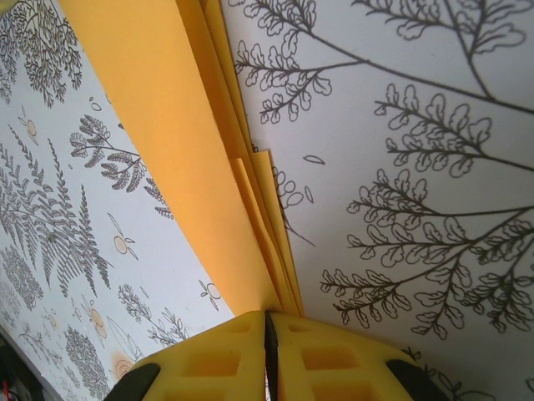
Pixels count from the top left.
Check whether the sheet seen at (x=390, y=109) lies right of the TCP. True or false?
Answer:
True.
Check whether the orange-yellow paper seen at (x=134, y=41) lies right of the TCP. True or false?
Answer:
False.
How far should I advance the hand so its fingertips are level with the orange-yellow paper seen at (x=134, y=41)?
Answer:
2.8 cm.
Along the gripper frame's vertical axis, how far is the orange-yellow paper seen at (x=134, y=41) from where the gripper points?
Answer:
Up by 7.4 cm.
